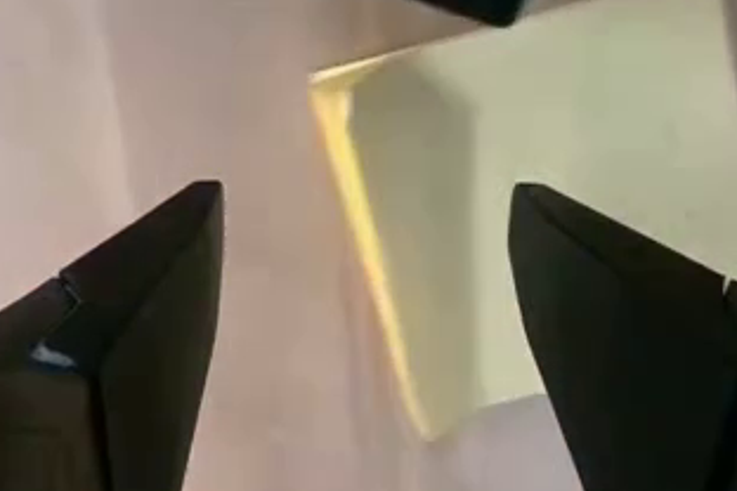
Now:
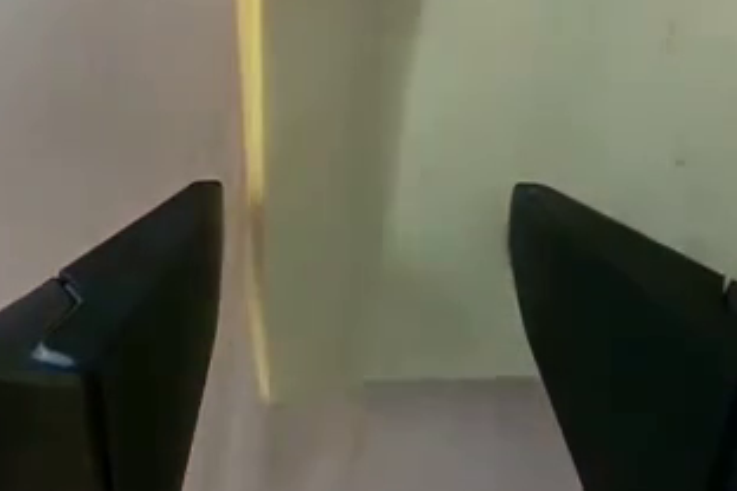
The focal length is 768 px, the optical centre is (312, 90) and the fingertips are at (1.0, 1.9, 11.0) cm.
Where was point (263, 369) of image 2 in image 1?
[419, 416]
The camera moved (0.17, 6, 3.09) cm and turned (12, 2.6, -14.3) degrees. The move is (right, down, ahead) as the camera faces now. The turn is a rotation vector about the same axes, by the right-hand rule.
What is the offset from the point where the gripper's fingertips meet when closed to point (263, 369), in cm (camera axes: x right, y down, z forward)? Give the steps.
Same point in image 1: (419, 416)
Lens distortion: small
Corrected for the turn = (419, 416) rotated by (-12, -2.6, 14.3) degrees = (280, 640)
Parallax in y = 640 - 369 = 271 px
Pixels from centre = 640 - 90 = 550 px
Depth = (focal length × move down - pixels from centre × move ahead) / parallax = (768 × 6 - 550 × 3.09) / 271 = (4608 - 1699.5) / 271 = 2908.5 / 271 = 10.7 cm
Right of the camera = (x - centre x) × depth / focal length = (263 - 312) × 10.7 / 768 = -0.7 cm
Down from the camera = (y - centre y) × depth / focal length = (369 - 90) × 10.7 / 768 = 3.9 cm
Offset = (right, down, depth) - fingertips = (-0.7, 3.9, 10.7) - (1.0, 1.9, 11.0) = (-1.7, 2.0, -0.3) cm
Would the fingertips close on that exact spot? maybe
